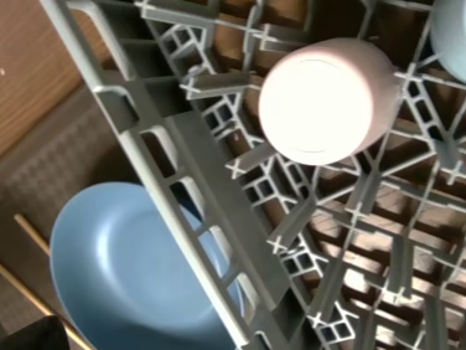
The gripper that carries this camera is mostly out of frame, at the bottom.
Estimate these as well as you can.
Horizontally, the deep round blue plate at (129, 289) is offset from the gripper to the left.
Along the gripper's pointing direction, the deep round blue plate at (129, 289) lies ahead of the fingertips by 27.2 centimeters.
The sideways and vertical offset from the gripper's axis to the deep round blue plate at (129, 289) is 13.3 centimeters left and 18.9 centimeters down.
